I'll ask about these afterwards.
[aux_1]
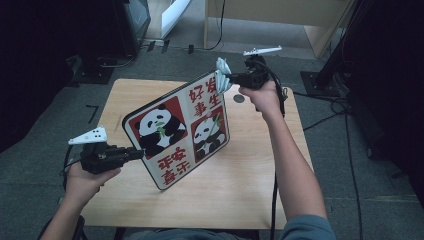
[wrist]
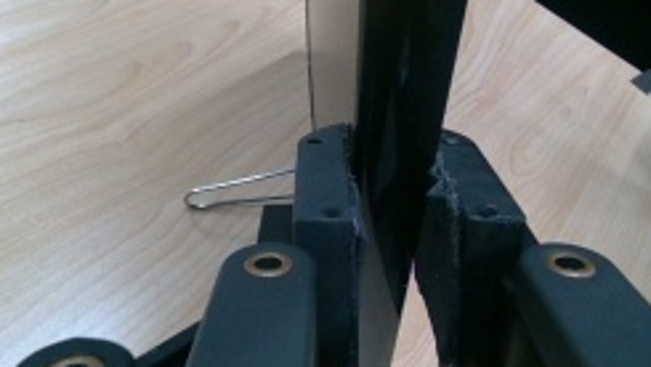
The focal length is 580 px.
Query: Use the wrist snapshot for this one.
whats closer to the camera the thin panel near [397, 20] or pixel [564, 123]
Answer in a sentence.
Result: Of the thin panel near [397, 20] and pixel [564, 123], the lower depth value goes to the thin panel near [397, 20].
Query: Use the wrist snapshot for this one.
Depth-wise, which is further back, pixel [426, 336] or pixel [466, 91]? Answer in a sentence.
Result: Between pixel [426, 336] and pixel [466, 91], the one lying at greater depth is pixel [466, 91].
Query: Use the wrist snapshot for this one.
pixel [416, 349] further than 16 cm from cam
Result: Yes
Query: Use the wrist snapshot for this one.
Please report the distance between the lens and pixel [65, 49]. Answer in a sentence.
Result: Pixel [65, 49] appears at a camera distance of 35.0 cm.
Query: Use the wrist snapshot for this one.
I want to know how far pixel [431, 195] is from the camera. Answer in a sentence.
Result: The distance from the camera to pixel [431, 195] is 9.2 cm.
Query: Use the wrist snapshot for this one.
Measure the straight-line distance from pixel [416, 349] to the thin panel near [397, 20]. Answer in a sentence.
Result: The straight-line distance between pixel [416, 349] and the thin panel near [397, 20] is 25.0 cm.
